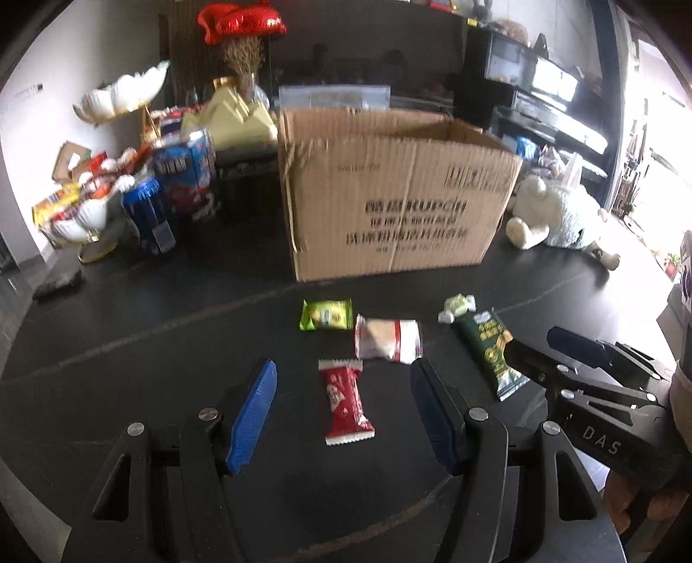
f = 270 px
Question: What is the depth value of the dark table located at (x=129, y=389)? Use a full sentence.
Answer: The distance between the lens and the dark table located at (x=129, y=389) is 18.3 cm.

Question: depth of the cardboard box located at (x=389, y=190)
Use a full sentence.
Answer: In camera coordinates, the cardboard box located at (x=389, y=190) has a depth of 20.8 cm.

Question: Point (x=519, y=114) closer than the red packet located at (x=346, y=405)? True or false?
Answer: false

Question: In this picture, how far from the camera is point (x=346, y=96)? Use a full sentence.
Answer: From where the picture was taken, point (x=346, y=96) is about 38.1 cm away.

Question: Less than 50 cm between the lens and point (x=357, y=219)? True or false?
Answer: true

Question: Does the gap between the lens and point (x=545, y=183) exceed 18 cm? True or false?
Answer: true

